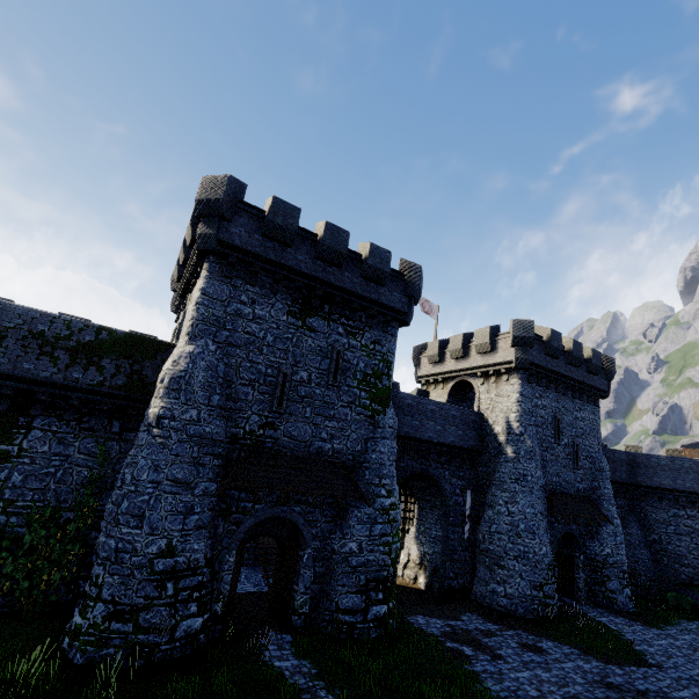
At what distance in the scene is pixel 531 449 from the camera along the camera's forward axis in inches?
893

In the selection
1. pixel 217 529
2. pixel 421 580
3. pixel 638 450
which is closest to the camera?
pixel 217 529

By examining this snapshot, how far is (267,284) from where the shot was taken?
639 inches

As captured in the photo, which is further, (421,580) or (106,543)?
(421,580)

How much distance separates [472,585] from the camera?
75.7 ft

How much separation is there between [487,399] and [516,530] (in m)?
8.39

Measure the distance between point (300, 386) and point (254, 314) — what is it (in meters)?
3.65

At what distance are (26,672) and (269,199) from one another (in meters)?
17.2

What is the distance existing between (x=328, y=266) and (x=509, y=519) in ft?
58.1

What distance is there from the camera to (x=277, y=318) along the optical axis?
53.1 ft

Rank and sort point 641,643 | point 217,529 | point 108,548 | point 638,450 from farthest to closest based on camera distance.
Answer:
point 638,450 > point 641,643 > point 217,529 > point 108,548

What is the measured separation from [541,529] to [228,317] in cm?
2062

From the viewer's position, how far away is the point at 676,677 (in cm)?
1476

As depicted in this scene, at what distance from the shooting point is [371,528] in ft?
52.4

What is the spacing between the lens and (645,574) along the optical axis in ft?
90.0

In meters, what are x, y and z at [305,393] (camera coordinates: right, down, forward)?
(-1.91, 1.92, 16.25)

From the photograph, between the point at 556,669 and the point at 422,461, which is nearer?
the point at 556,669

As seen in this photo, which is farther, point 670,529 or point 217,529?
point 670,529

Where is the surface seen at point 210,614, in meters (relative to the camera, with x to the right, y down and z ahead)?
(-4.77, 9.12, 12.74)

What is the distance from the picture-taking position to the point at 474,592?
21685 mm

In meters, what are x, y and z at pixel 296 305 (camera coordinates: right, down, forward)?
(-2.38, -1.99, 16.75)

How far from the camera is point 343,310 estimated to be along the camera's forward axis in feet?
59.1

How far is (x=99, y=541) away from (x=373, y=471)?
10.4 m
